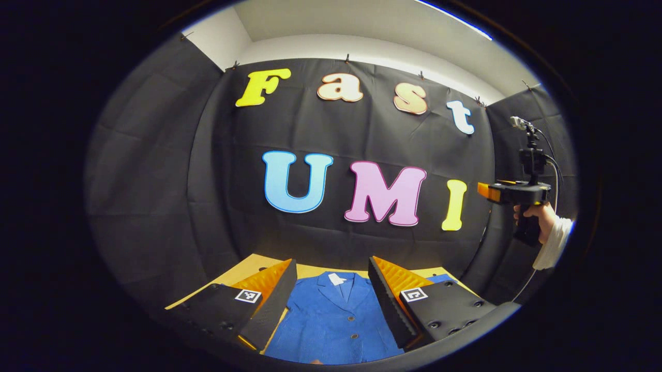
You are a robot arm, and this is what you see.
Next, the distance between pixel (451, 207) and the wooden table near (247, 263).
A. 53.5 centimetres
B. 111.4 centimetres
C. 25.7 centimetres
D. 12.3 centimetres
B.
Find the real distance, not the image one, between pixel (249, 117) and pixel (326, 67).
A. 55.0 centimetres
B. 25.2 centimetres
A.
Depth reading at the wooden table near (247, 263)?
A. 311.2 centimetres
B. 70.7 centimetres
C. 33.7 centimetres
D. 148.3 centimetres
B.
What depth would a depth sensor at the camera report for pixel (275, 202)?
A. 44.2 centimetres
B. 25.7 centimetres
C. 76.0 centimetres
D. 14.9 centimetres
C.
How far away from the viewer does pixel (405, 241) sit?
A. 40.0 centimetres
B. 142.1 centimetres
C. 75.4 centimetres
C.
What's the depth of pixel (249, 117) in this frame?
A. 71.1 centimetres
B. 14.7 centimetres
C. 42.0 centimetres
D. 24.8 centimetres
A.
